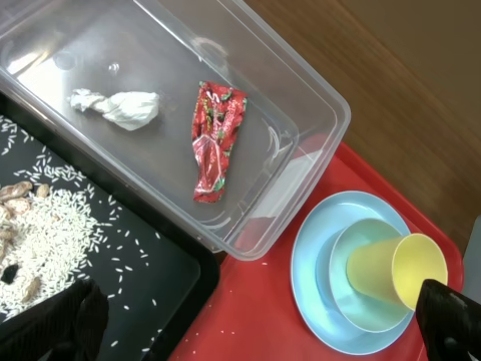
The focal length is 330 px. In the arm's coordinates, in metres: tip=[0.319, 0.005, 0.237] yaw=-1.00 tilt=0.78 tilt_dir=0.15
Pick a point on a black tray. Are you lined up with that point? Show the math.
Black tray: at (177, 280)
Where the gripper would land if lowered straight down: (166, 271)
Error right in the picture: about 0.012 m
Error up in the picture: about -0.009 m
Picture right, in the arm's axes = (cos(yaw), sin(yaw)) = (cos(-1.00), sin(-1.00)) = (0.540, -0.841)
Picture up, in the arm's axes = (-sin(yaw), cos(yaw)) = (0.841, 0.540)
Move = error right * picture right + error up * picture up = 0.012 * (0.540, -0.841) + (-0.009) * (0.841, 0.540) = (-0.001, -0.015) m
New position = tip + move = (0.319, 0.005) + (-0.001, -0.015) = (0.318, -0.010) m
Distance to move = sqrt((-0.001)^2 + (-0.015)^2) = 0.015 m
Lined up (within 0.02 m)? 0.015 < 0.02, so yes
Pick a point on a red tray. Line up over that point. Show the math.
Red tray: at (249, 326)
Where the gripper would land if lowered straight down: (166, 271)
Error right in the picture: about 0.088 m
Error up in the picture: about -0.055 m
Picture right, in the arm's axes = (cos(yaw), sin(yaw)) = (cos(-1.00), sin(-1.00)) = (0.540, -0.841)
Picture up, in the arm's axes = (-sin(yaw), cos(yaw)) = (0.841, 0.540)
Move = error right * picture right + error up * picture up = 0.088 * (0.540, -0.841) + (-0.055) * (0.841, 0.540) = (0.001, -0.104) m
New position = tip + move = (0.319, 0.005) + (0.001, -0.104) = (0.320, -0.099) m
Distance to move = sqrt(0.001^2 + (-0.104)^2) = 0.104 m
Lined up before moving (within 0.02 m)? 0.104 >= 0.02, so no
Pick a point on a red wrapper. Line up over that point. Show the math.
Red wrapper: at (219, 108)
Where the gripper would land if lowered straight down: (166, 271)
Error right in the picture: about 0.043 m
Error up in the picture: about 0.174 m
Picture right, in the arm's axes = (cos(yaw), sin(yaw)) = (cos(-1.00), sin(-1.00)) = (0.540, -0.841)
Picture up, in the arm's axes = (-sin(yaw), cos(yaw)) = (0.841, 0.540)
Move = error right * picture right + error up * picture up = 0.043 * (0.540, -0.841) + 0.174 * (0.841, 0.540) = (0.170, 0.058) m
New position = tip + move = (0.319, 0.005) + (0.170, 0.058) = (0.489, 0.063) m
Distance to move = sqrt(0.170^2 + 0.058^2) = 0.180 m
Lined up before moving (within 0.02 m)? 0.180 >= 0.02, so no
